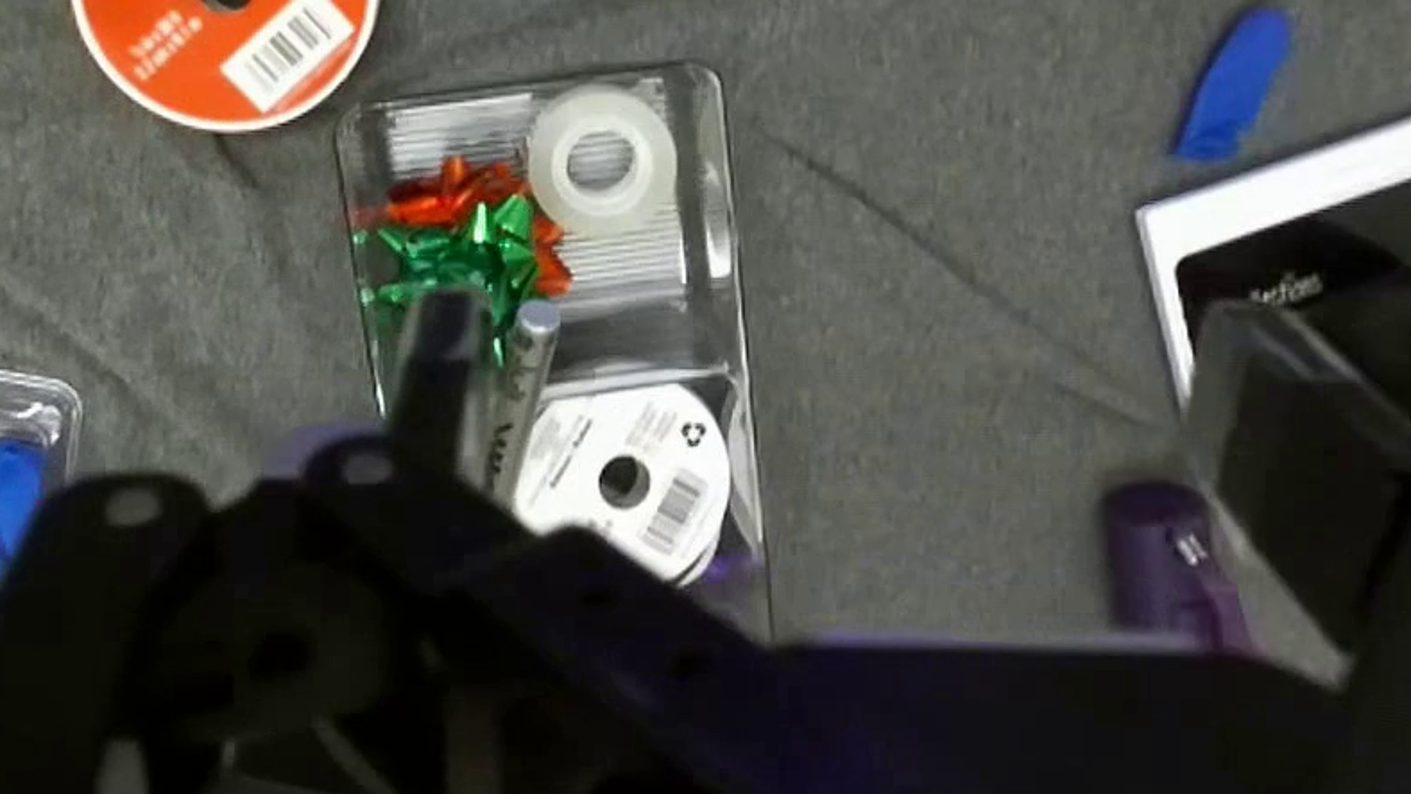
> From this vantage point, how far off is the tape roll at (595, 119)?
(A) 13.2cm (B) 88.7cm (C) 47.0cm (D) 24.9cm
(C) 47.0cm
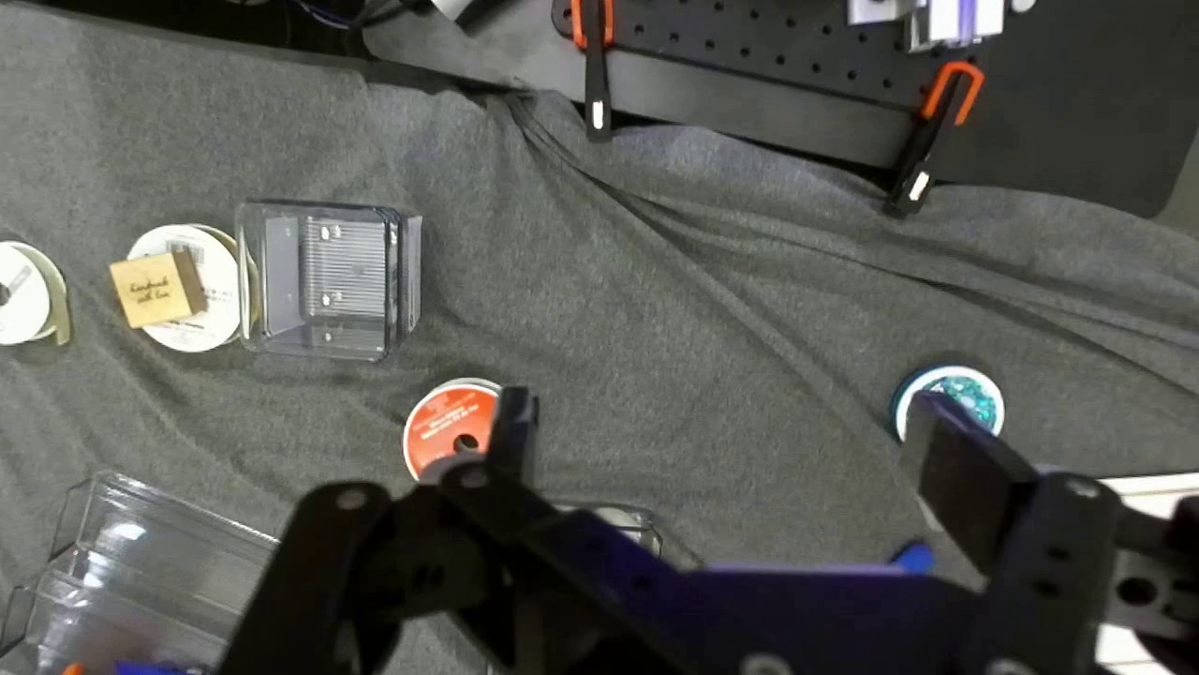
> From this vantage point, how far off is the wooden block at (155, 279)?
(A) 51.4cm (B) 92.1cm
(A) 51.4cm
